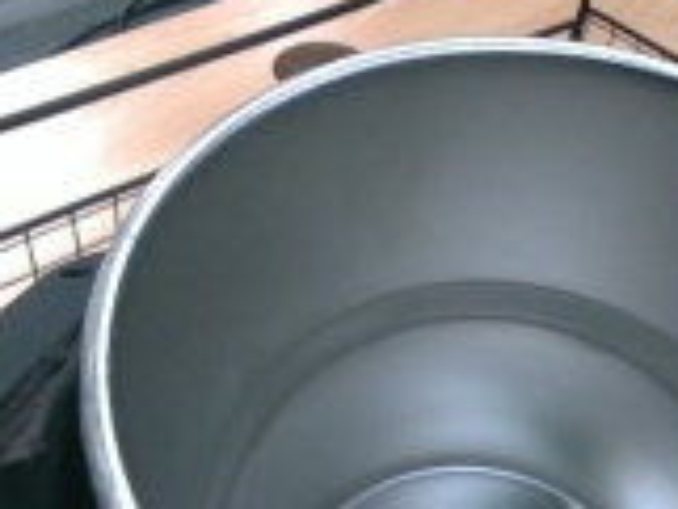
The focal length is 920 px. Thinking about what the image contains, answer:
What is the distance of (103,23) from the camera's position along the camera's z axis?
5.719 feet

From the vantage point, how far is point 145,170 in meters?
0.416

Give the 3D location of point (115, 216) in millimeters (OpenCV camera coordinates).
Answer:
(-88, -15, 392)

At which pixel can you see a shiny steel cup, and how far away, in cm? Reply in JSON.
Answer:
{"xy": [549, 435], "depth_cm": 12.7}

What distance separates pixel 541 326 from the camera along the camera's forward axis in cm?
12.1

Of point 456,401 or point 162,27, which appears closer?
point 456,401

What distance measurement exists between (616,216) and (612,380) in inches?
0.98

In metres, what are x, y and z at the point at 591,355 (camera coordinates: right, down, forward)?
(0.034, 0.014, 0.120)

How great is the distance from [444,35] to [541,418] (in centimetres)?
40.6

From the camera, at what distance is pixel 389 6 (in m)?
0.522

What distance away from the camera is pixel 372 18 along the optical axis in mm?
512

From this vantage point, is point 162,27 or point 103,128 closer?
point 103,128

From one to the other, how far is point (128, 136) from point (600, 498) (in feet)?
1.129

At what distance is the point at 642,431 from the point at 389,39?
1.320 ft

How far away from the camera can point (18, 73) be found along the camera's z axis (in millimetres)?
467

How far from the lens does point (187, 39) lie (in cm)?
49.0

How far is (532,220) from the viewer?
0.113 metres

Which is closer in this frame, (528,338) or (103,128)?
(528,338)
